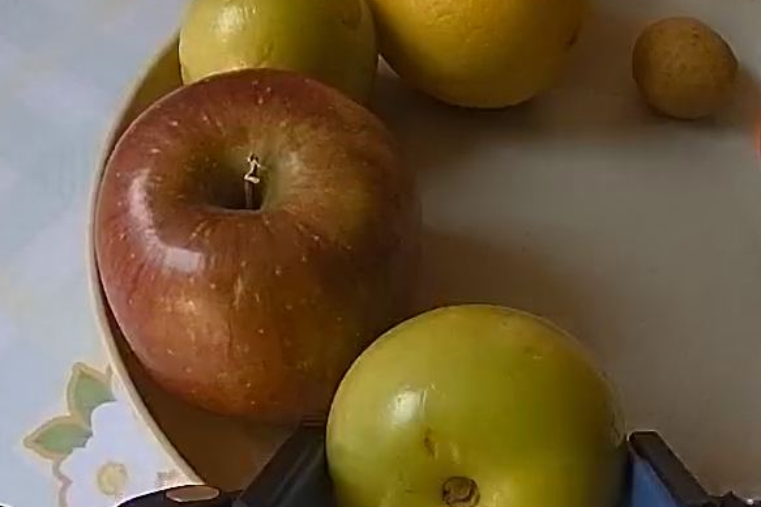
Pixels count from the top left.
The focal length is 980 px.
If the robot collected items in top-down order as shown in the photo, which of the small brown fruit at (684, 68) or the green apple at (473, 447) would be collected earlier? The small brown fruit
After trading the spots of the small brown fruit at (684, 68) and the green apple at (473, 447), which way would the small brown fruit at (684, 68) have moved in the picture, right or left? Left
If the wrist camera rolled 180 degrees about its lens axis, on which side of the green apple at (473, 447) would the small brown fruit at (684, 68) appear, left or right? Left
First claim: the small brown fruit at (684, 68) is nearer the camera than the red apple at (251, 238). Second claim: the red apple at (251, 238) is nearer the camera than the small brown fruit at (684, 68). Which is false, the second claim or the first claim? The first claim
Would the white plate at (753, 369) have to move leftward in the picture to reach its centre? Yes
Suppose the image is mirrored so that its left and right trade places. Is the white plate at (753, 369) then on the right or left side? Left
